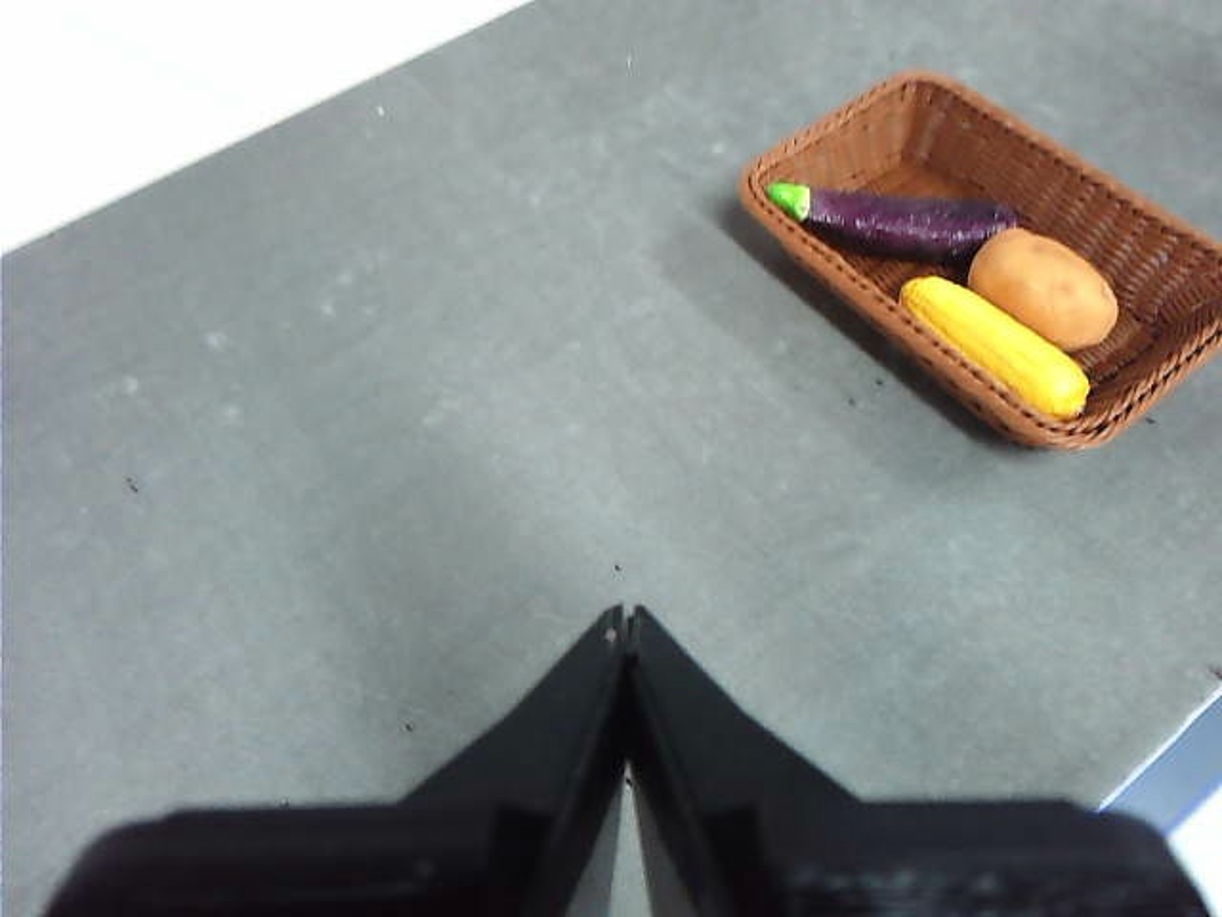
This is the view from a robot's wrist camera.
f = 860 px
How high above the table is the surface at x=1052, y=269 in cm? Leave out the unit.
6.1
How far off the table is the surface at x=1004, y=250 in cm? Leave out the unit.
5.7
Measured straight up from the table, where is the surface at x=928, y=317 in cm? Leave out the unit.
4.4
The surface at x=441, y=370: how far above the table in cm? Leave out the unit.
0.0
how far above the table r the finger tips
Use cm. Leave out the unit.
34.9
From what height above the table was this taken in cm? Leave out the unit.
47.6
